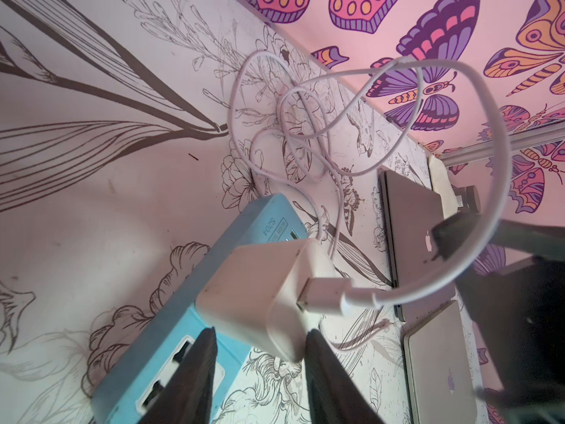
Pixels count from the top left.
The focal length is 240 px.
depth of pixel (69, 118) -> 4.6 inches
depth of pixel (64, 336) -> 4.1 inches
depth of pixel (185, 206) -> 6.2 inches
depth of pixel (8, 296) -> 3.7 inches
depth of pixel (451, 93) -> 18.4 inches
